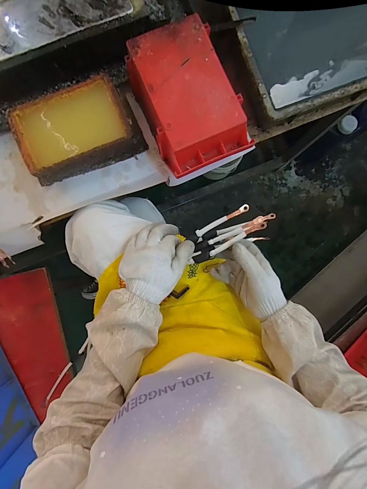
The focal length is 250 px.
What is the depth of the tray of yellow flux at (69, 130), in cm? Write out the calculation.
Edges: (20, 152), (131, 109)
Real size ≈ 23.1 cm
Size in pixels = √((131 − 20)² + (152 − 109)²) = 119 px
Distance from the camera = focal length × real size ÷ size in pixels = 250 × 23.1 ÷ 119 = 48.5 cm
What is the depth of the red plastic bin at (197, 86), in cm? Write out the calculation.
Edges: (158, 28), (217, 161)
Real size ≈ 25.8 cm
Size in pixels = √((217 − 158)² + (161 − 28)²) = 145 px
Distance from the camera = focal length × real size ÷ size in pixels = 250 × 25.8 ÷ 145 = 44.5 cm
